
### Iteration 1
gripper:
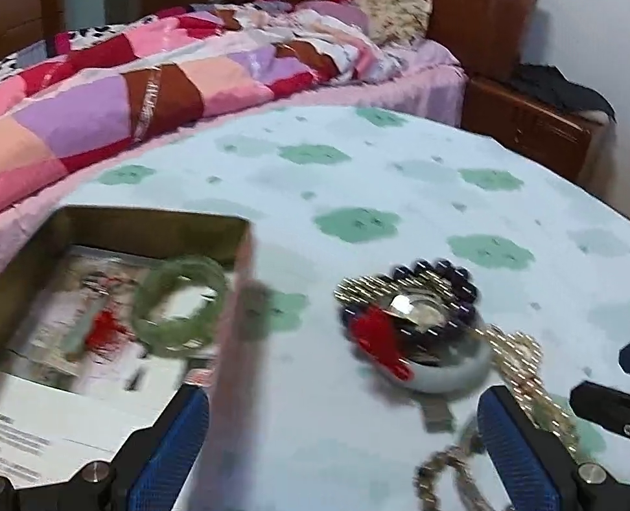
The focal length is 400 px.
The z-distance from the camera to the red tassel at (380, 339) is 18 cm.
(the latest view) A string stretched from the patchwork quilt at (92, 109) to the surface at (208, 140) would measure 48 cm.

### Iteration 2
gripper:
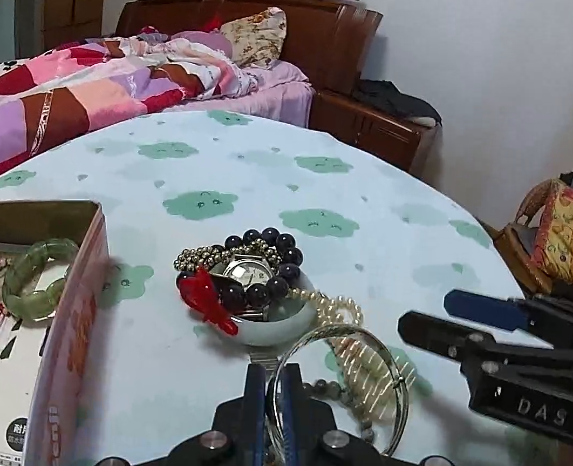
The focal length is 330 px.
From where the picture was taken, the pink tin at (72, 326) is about 13 cm away.

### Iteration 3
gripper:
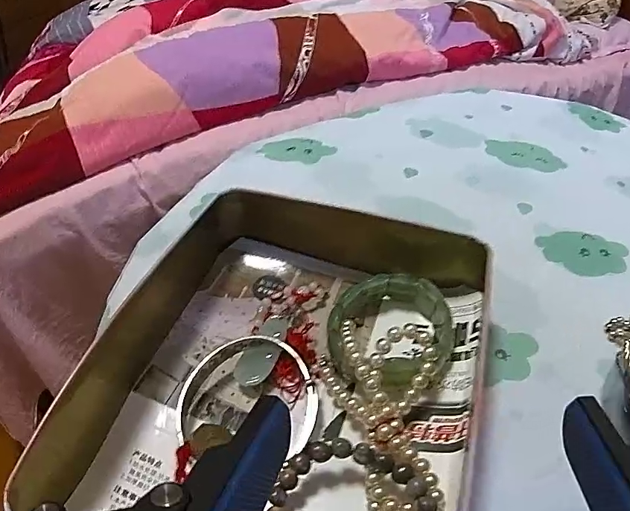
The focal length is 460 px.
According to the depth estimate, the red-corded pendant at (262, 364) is 21 cm from the camera.

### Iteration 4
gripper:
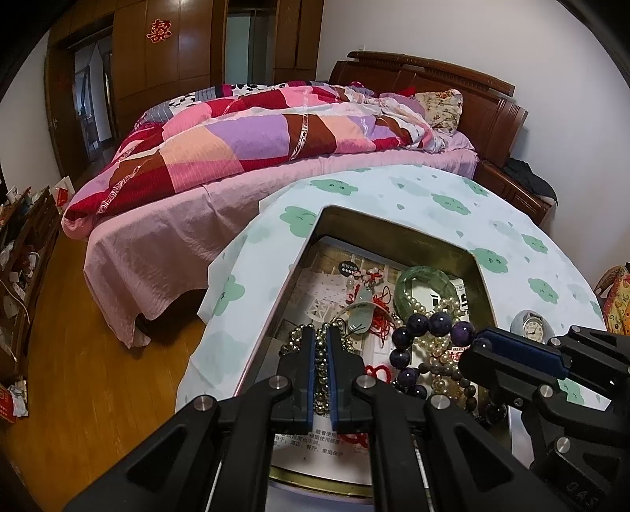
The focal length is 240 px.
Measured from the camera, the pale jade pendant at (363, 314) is 17 cm away.
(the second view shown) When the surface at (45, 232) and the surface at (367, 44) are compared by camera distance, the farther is the surface at (367, 44).
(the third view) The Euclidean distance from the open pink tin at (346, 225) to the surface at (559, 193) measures 18 cm.
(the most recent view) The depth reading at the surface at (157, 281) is 61 cm.
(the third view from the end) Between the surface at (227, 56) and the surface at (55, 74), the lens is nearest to the surface at (55, 74).
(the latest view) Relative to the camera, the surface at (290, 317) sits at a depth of 17 cm.
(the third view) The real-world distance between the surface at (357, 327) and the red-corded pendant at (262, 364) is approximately 6 cm.
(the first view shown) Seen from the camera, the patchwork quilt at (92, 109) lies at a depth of 69 cm.
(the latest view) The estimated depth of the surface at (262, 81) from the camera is 241 cm.
